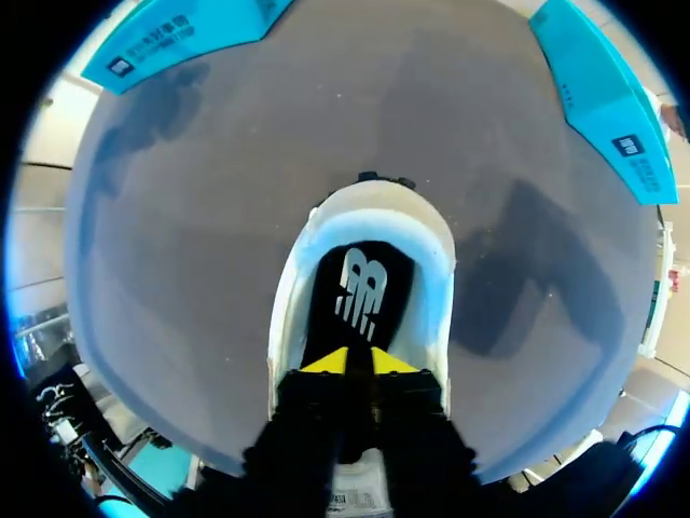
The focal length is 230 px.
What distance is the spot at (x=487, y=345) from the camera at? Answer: 192mm
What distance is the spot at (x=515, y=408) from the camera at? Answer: 206mm
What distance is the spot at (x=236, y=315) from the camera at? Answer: 182mm
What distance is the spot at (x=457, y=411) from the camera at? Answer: 201mm
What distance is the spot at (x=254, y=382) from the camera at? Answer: 191mm
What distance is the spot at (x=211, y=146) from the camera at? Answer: 163mm
